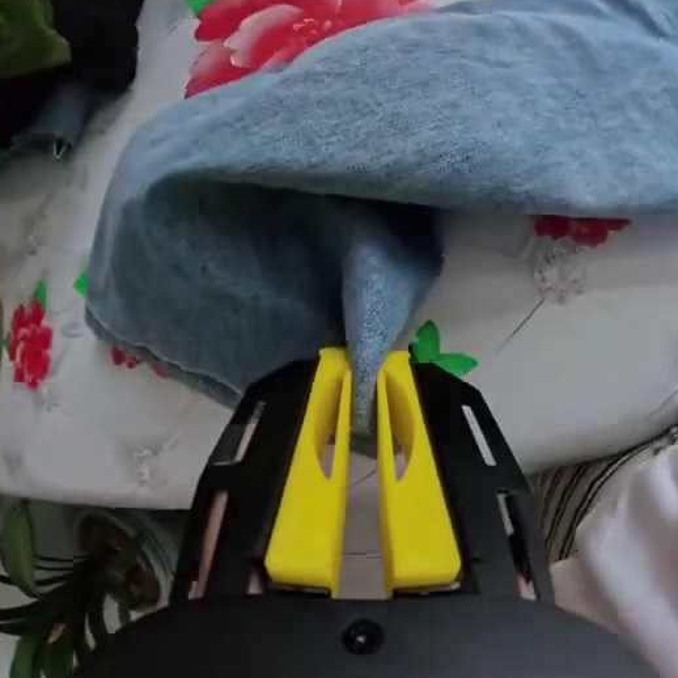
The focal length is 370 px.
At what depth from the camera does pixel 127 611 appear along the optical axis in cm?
53.3

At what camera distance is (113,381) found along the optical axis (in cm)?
24.6

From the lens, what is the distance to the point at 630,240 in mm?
182

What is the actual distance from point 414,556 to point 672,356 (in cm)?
23.6

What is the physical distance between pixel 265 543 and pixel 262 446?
25 mm

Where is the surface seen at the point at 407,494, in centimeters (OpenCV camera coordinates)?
(1.4, 3.3, 7.4)

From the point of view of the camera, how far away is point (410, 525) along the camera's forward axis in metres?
0.07

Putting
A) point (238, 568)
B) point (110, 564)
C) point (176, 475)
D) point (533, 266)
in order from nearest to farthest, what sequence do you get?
point (238, 568) → point (533, 266) → point (176, 475) → point (110, 564)

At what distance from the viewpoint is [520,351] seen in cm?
19.5

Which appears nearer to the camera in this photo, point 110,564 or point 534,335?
point 534,335

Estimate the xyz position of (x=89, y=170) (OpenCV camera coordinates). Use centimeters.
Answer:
(-20.4, -13.6, 24.5)

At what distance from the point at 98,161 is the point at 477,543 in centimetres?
33.8

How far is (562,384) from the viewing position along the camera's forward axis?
0.19m

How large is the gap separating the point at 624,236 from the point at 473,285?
0.11 meters

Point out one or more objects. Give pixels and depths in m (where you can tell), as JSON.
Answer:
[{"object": "light blue jeans", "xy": [550, 105]}, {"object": "flower-print bed", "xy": [602, 288], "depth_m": 0.185}]

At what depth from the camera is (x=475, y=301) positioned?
20.0cm

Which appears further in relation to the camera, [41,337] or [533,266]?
[41,337]

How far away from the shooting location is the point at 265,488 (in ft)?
0.25
